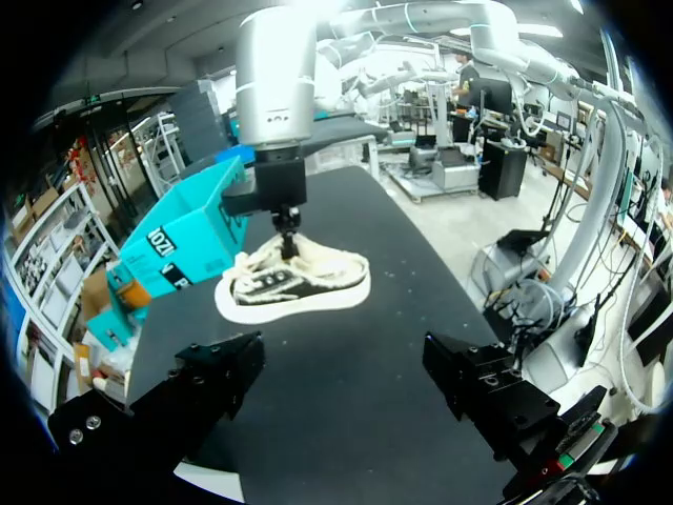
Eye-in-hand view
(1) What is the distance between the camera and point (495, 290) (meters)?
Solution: 0.882m
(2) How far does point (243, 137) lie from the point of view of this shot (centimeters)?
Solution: 21.2cm
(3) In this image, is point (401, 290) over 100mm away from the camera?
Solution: yes
